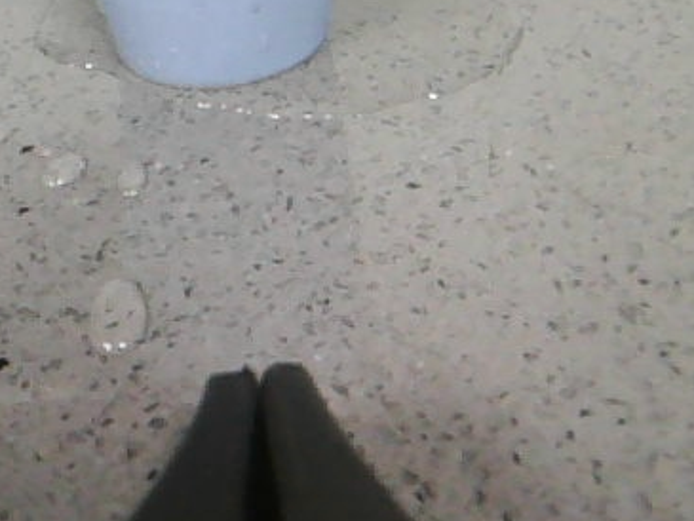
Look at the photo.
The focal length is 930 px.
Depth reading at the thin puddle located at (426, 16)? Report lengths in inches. 10 in
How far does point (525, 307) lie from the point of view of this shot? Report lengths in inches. 7 in
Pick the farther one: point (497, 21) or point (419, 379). point (497, 21)
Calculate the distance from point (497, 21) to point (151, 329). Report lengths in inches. 5 in
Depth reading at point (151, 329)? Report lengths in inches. 6 in
